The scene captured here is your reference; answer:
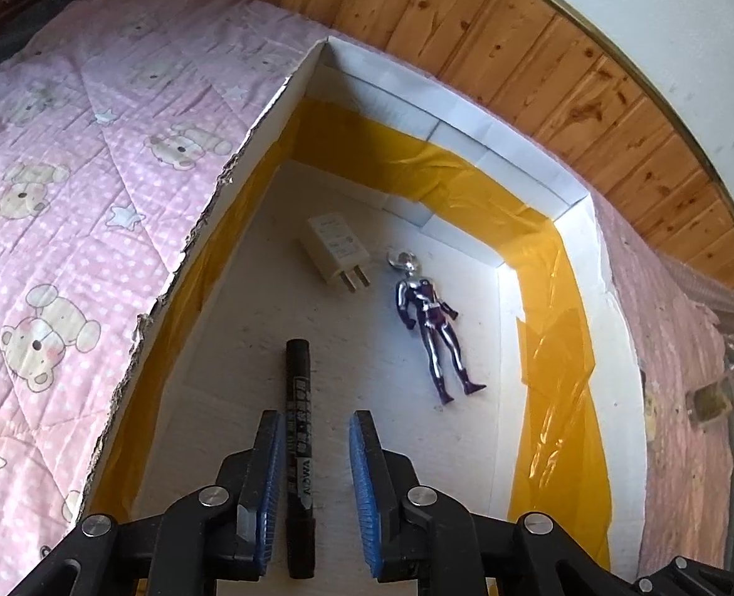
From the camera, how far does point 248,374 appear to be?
0.685ft

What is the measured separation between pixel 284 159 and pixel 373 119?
0.079m

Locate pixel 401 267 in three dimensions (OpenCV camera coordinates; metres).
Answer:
(0.026, -0.023, 0.287)

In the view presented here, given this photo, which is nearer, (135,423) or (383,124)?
(135,423)

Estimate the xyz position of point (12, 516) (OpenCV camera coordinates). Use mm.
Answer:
(-179, 113, 111)

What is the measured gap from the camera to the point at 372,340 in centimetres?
25.5

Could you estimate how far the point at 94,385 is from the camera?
0.548ft

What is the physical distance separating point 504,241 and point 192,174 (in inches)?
10.18

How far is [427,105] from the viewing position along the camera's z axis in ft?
0.758

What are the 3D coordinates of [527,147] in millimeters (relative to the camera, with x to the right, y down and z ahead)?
(115, -106, 242)

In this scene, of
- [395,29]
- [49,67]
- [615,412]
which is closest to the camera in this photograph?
[615,412]

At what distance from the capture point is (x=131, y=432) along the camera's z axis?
106 mm

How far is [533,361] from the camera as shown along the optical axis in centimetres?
26.7

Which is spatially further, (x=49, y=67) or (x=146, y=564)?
(x=49, y=67)

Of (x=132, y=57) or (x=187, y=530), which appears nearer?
(x=187, y=530)

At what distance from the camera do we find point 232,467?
0.289ft

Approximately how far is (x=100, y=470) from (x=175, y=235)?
0.191m

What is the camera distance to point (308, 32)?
45.2 cm

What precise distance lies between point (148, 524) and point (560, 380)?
0.246 meters

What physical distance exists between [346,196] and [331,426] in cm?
18.0

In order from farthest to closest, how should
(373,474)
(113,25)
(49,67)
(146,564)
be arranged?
(113,25)
(49,67)
(373,474)
(146,564)

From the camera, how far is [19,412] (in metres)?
0.139

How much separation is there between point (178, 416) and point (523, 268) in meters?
0.285
